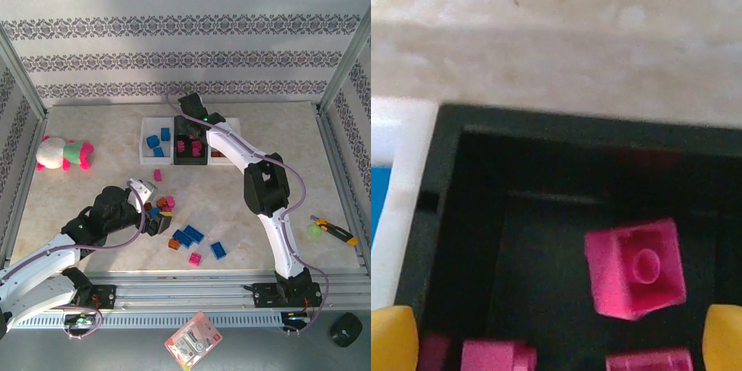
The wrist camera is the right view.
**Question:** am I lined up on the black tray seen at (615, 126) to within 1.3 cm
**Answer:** No

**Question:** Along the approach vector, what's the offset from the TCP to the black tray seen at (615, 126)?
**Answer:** Approx. 6.5 cm

